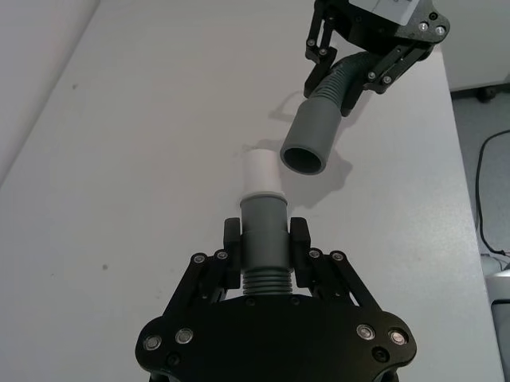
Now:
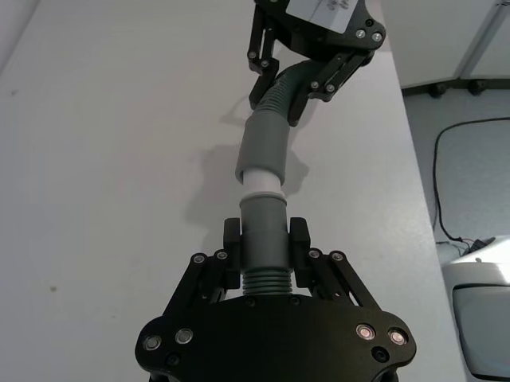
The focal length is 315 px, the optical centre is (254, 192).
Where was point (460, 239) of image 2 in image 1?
[502, 252]
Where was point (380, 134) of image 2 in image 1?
[426, 138]
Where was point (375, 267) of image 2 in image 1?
[414, 269]
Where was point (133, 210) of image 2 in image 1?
[180, 197]
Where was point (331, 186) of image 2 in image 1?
[373, 186]
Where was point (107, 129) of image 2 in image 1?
[158, 120]
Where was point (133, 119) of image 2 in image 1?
[182, 112]
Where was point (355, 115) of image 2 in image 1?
[401, 117]
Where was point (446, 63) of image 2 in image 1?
[500, 65]
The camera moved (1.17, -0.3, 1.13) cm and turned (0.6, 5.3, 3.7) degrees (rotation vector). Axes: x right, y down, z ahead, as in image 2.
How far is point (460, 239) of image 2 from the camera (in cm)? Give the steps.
Match in image 1: (502, 252)
Lens distortion: small
Corrected for the turn = (502, 252) rotated by (-0.6, -5.3, -3.7) degrees = (461, 237)
Disparity in y = 237 − 239 = -2 px, too small to triangulate
Estimated depth ≈ 95.6 cm
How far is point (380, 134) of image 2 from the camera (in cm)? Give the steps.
Match in image 1: (426, 138)
Lens distortion: small
Corrected for the turn = (426, 138) rotated by (-0.6, -5.3, -3.7) degrees = (386, 134)
Disparity in x = 386 − 380 = 6 px, too small to triangulate
Estimated depth ≈ 31.0 cm
